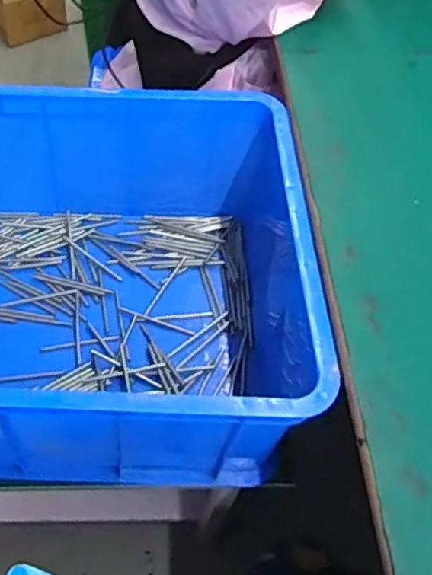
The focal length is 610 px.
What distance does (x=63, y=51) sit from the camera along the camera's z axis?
183.5cm

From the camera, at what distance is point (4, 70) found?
183.8 centimetres

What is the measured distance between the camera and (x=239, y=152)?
0.83m

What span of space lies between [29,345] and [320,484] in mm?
604

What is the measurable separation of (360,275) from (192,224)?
35.7cm

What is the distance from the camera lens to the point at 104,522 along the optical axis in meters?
1.17

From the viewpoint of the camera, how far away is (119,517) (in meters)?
1.17

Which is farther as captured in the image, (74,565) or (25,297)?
(74,565)

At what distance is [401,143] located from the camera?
28.49 inches

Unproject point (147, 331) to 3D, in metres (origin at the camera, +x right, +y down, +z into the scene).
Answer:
(-0.096, 0.056, 0.829)

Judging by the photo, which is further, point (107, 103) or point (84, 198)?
point (84, 198)

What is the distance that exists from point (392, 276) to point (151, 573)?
803mm

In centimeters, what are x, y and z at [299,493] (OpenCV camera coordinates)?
(13.9, 35.7, 116.4)

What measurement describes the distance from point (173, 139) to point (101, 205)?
16.9 cm

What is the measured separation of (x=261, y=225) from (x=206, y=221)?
0.402ft

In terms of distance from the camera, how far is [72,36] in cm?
188.6

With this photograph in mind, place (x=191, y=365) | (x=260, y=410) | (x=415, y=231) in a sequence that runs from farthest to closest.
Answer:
(x=191, y=365) → (x=415, y=231) → (x=260, y=410)

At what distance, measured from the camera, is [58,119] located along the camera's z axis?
752 mm

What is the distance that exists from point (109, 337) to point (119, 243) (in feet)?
0.50

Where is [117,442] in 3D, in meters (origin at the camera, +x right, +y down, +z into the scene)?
(-0.113, 0.169, 0.698)

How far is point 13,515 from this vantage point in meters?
1.14

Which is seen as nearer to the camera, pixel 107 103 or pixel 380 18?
pixel 107 103

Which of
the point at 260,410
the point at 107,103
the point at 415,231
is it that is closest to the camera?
the point at 260,410
